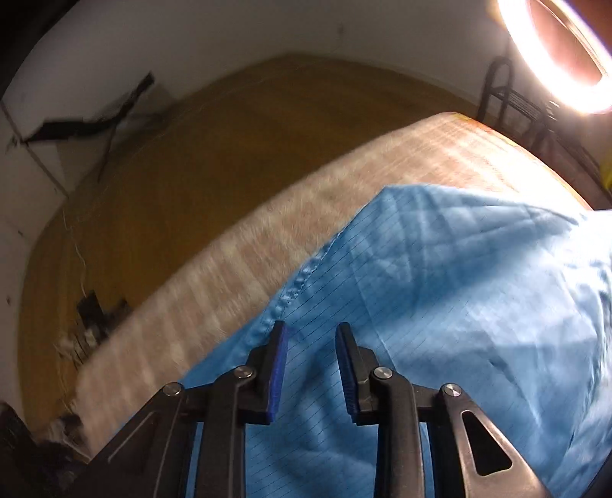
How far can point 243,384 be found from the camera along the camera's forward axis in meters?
0.07

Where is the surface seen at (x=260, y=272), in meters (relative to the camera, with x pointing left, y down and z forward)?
(0.033, 0.004, 0.158)

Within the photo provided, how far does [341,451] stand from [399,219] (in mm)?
143

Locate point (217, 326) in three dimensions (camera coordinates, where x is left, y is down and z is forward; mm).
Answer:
(61, 40, 146)

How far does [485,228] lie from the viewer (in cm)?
13.3

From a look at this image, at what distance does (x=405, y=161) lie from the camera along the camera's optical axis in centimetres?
18.8

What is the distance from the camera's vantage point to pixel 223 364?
120mm

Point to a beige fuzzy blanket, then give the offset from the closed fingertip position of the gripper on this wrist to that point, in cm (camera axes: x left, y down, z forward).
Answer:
(268, 238), offset (3.1, -5.7, 4.0)

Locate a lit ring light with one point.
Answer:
(554, 58)

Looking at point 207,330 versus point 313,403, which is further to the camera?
point 207,330

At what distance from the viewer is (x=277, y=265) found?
0.518ft

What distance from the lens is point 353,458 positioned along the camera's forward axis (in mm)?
89

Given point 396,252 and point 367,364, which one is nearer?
point 367,364

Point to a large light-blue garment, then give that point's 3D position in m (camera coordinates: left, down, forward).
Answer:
(439, 287), at (-0.077, 0.013, 0.123)

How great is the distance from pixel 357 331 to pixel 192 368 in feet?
0.34

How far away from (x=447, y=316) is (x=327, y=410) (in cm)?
8.3

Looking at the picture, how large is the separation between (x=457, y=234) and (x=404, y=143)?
0.12 metres

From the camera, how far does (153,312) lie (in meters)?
0.16

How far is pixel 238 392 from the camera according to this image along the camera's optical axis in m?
0.06
